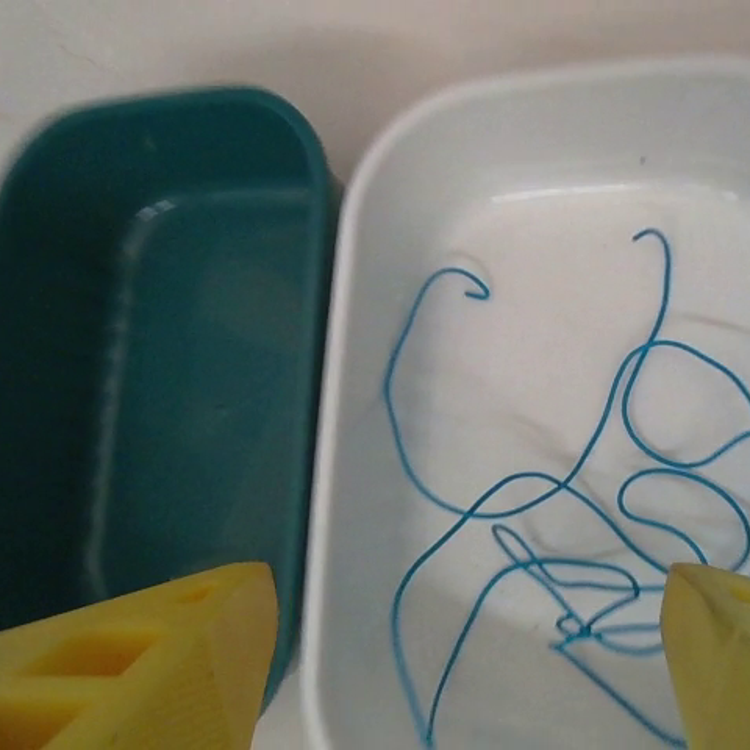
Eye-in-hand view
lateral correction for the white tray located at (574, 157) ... right
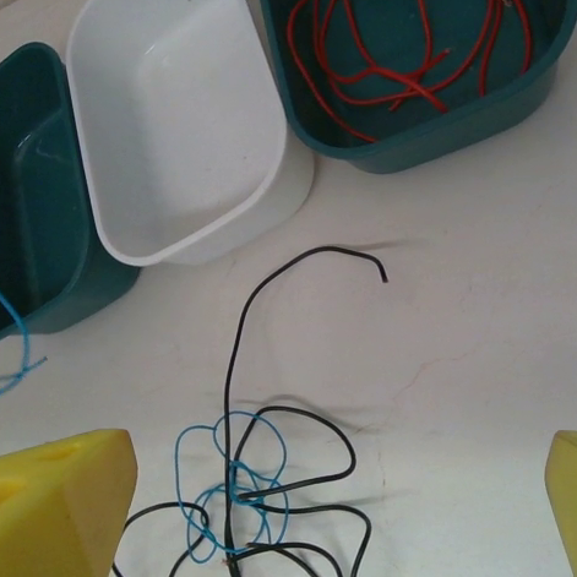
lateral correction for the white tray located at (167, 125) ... left
